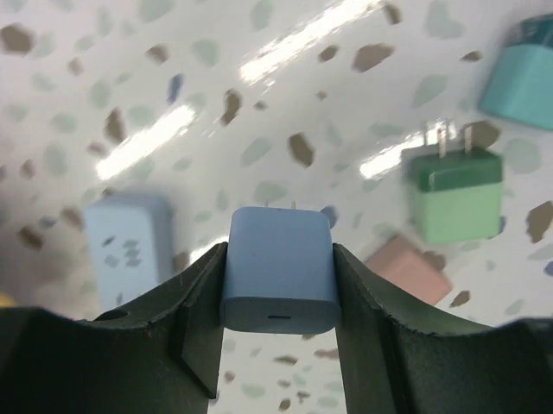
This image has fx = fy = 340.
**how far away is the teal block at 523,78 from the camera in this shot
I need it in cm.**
15.2cm

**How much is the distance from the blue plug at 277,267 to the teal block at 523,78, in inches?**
5.5in

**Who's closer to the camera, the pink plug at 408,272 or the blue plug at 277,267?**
the blue plug

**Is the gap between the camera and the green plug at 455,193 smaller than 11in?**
yep

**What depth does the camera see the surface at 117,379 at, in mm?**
55mm

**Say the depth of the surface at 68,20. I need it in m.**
0.185m

